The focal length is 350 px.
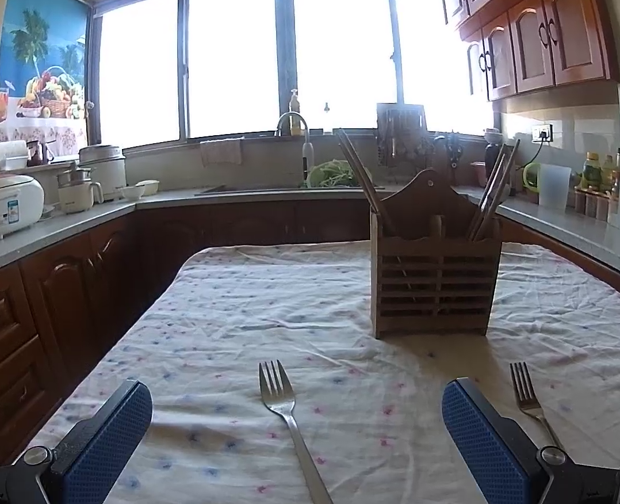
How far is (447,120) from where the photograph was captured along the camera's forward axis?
1.968 metres

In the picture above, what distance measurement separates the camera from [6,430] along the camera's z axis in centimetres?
59.3

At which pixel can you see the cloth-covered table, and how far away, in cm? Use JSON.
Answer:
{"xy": [218, 316], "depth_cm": 44.8}

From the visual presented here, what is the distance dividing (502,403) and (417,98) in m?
2.065

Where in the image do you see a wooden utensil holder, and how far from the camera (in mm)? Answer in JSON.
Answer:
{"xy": [435, 276], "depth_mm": 373}

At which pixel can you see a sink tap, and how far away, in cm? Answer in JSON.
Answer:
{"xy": [307, 153], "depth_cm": 176.5}

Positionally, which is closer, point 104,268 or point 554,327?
point 554,327

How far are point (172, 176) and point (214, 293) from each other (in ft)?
5.339

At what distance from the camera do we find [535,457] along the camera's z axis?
61mm

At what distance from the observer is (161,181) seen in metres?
1.940

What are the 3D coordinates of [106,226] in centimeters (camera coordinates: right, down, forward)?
(-78.4, -11.2, 121.2)

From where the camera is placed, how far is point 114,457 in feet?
0.235

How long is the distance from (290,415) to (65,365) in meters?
1.038

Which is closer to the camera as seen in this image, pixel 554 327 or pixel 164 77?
pixel 554 327

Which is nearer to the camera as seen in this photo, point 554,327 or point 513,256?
point 554,327

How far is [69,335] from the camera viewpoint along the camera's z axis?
3.135 feet

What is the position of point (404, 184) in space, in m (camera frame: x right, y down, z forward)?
(0.447, -0.322, 1.633)

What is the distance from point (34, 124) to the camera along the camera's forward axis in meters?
1.408

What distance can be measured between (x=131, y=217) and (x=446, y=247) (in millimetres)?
1391

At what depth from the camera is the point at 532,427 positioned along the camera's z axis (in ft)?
0.743
